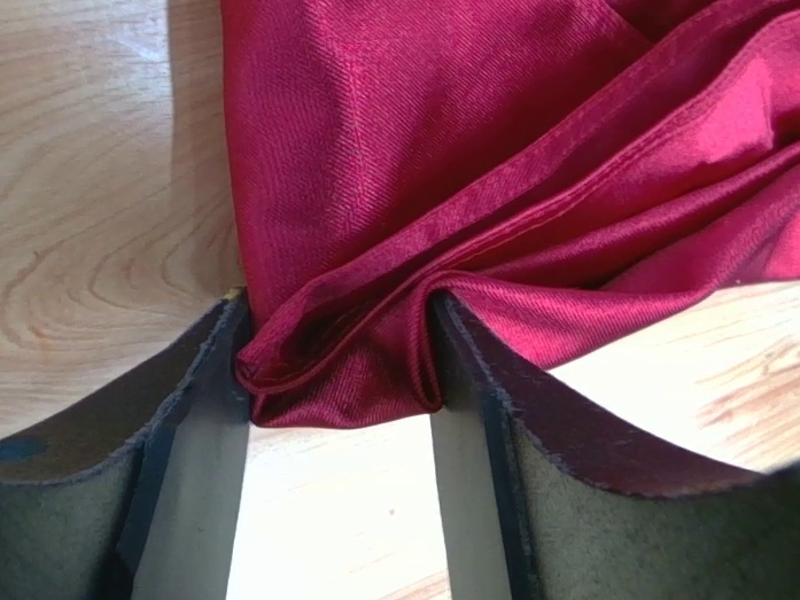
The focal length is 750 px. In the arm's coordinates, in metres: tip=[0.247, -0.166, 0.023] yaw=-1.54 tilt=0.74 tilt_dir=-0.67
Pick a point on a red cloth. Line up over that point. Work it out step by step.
Red cloth: at (597, 9)
Where the gripper would land: (338, 308)
Error right in the image ~ 0.077 m
Error up in the image ~ 0.057 m
Image right, in the arm's axes = (cos(yaw), sin(yaw)) = (cos(-1.54), sin(-1.54)) = (0.031, -1.000)
Image up, in the arm's axes = (-sin(yaw), cos(yaw)) = (1.000, 0.031)
Move = error right * image right + error up * image up = 0.077 * (0.031, -1.000) + 0.057 * (1.000, 0.031) = (0.059, -0.075) m
Target = tip + move = (0.247, -0.166) + (0.059, -0.075) = (0.306, -0.241) m
Distance to move = sqrt(0.059**2 + (-0.075)**2) = 0.095 m
Lined up already (within 0.02 m)? 0.095 >= 0.02, so no
